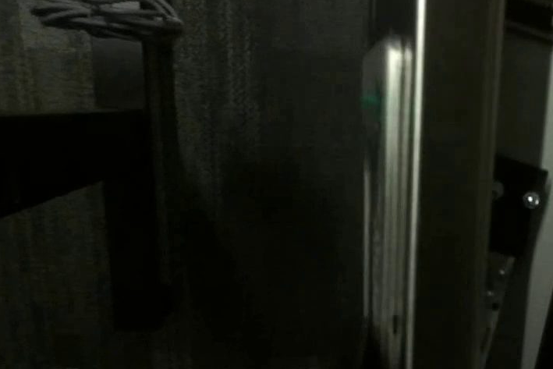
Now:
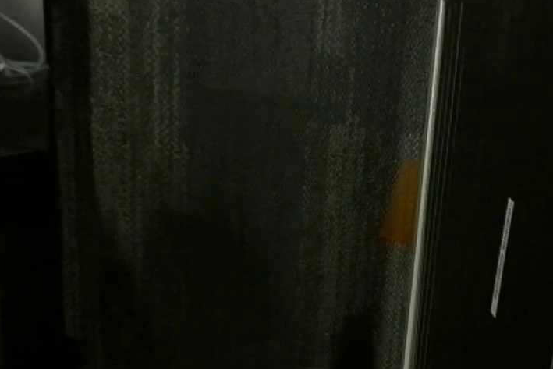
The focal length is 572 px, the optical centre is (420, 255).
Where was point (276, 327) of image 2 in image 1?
[341, 267]
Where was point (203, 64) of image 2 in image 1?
[269, 28]
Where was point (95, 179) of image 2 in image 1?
[179, 137]
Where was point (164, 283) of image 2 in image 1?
[242, 231]
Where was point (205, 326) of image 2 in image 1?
[279, 269]
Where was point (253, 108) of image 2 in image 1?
[314, 66]
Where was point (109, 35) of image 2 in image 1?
[187, 6]
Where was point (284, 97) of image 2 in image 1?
[341, 55]
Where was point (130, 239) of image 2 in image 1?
[211, 191]
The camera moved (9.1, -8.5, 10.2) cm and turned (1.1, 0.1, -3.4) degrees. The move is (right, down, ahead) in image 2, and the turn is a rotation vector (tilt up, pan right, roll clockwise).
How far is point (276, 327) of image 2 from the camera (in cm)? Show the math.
In image 1: (341, 267)
Lens distortion: small
With the camera's turn undone = (341, 267) rotated by (-1.1, -0.1, 3.4) degrees = (339, 273)
Disparity in x = 339 − 276 = 63 px
Pixels from centre = 339 − 420 = -81 px
Depth = (focal length × move right − pixels from centre × move ahead) / disparity = (572 × 9.1 − (-81) × 10.2) / 63 = (5205.2 − (-826.2)) / 63 = 6031.4 / 63 = 95.7 cm
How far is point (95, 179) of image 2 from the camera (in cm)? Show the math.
In image 1: (179, 137)
Lens distortion: small
With the camera's turn undone = (179, 137) rotated by (-1.1, -0.1, 3.4) degrees = (186, 134)
Disparity in x = 186 − 95 = 91 px
Pixels from centre = 186 − 420 = -234 px
Depth = (focal length × move right − pixels from centre × move ahead) / disparity = (572 × 9.1 − (-234) × 10.2) / 91 = (5205.2 − (-2386.8)) / 91 = 7592 / 91 = 83.4 cm
